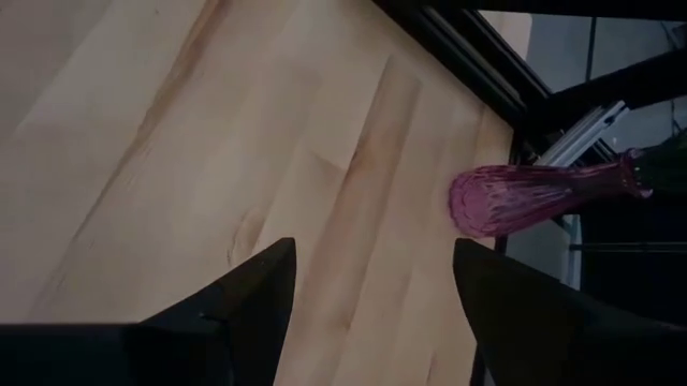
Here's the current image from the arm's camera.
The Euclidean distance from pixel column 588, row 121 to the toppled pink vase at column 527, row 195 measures 13 cm.
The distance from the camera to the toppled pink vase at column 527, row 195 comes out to 29 cm.
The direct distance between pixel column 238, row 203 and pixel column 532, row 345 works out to 19 cm.
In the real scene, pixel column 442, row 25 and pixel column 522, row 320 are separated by 34 cm, point to point.
